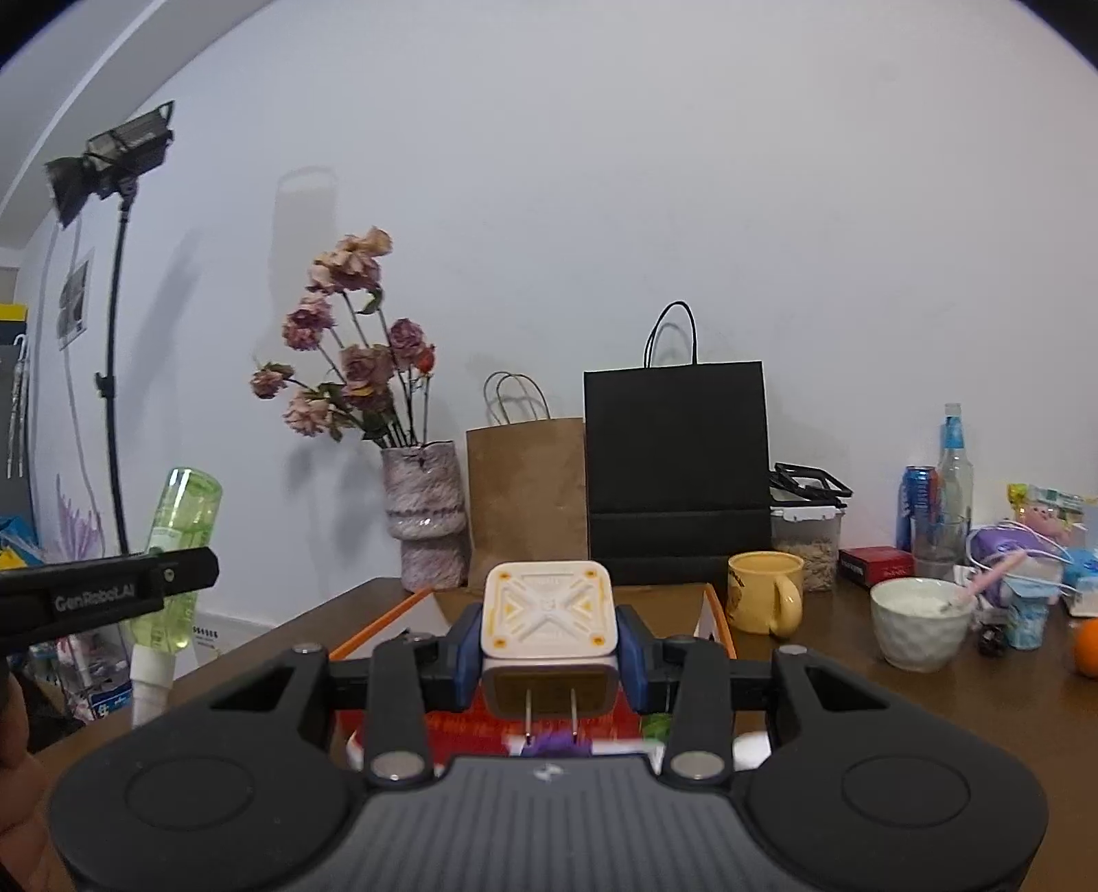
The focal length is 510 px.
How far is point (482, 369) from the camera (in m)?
0.85
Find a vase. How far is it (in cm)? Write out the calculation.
Location: (425, 497)
Edge pixels: (388, 521), (465, 512)
Apparent size = √((465 − 388)² + (521 − 512)²) = 78 px
Physical size ≈ 12.7 cm
Distance = focal length × physical size / apparent size = 510 × 12.7 / 78 = 83.0 cm
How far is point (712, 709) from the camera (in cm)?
7.0
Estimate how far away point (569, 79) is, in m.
0.73
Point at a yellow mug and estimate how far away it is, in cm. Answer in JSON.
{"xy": [764, 580], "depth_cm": 54.0}
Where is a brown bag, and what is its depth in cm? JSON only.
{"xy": [528, 481], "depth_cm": 79.1}
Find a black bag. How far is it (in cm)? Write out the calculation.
Location: (676, 438)
Edge pixels: (586, 455), (767, 449)
Apparent size = √((767 − 586)² + (455 − 449)²) = 181 px
Physical size ≈ 25.3 cm
Distance = focal length × physical size / apparent size = 510 × 25.3 / 181 = 71.3 cm
